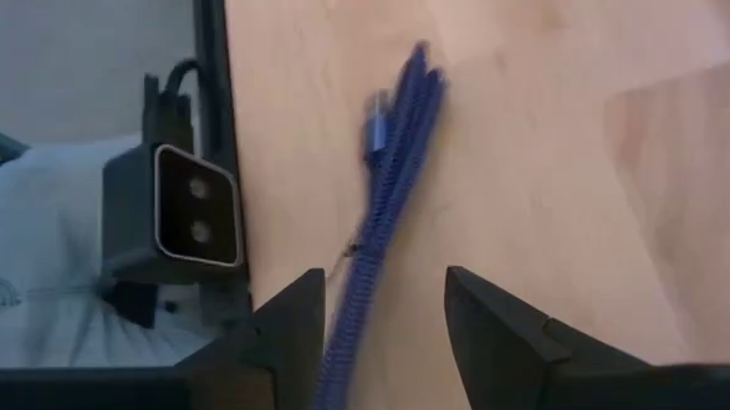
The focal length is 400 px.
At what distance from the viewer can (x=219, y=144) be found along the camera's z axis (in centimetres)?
19.8

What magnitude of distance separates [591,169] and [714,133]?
0.126 ft

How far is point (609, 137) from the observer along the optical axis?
148mm

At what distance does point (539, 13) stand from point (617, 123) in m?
0.06

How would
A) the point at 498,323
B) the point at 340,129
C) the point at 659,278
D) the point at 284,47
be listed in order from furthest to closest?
the point at 284,47
the point at 340,129
the point at 659,278
the point at 498,323

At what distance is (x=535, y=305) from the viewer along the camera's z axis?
141 mm

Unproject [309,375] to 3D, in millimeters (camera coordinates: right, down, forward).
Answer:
(-11, 35, 81)

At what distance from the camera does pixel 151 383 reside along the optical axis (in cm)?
3.4

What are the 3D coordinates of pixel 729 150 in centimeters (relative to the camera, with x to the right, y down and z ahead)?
(11.9, -1.8, 13.6)

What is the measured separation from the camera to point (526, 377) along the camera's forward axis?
2.70 inches

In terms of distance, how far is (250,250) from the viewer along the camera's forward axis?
17.9 centimetres

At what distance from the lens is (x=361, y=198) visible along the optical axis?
17.0 cm

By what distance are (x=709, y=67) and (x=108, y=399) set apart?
0.19 metres

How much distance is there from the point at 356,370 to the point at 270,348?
0.10 m

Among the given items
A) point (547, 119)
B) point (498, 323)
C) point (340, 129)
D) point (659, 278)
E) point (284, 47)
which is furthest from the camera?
point (284, 47)

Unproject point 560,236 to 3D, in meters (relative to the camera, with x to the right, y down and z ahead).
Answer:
(0.069, 0.011, 0.144)

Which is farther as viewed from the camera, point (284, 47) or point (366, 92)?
point (284, 47)

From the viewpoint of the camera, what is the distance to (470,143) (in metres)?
0.16

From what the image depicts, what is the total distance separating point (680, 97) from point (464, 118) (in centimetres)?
7.3

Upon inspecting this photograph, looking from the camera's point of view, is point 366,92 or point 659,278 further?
point 366,92

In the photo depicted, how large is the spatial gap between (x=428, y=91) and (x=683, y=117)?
0.09 meters

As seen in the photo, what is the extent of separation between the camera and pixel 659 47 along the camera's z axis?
0.495 feet
